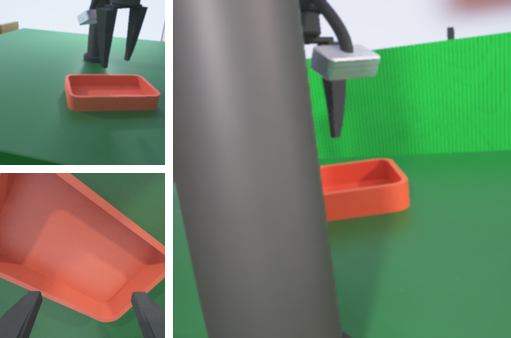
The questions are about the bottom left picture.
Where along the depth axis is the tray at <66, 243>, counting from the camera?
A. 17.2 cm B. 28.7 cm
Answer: A
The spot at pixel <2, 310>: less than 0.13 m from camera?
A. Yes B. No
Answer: B
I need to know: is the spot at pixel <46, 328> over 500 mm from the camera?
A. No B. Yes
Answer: A
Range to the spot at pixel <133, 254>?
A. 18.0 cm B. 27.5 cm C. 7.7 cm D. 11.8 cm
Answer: A
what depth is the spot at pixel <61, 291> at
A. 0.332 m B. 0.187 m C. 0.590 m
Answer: B
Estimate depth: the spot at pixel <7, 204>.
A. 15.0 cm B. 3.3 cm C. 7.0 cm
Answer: A
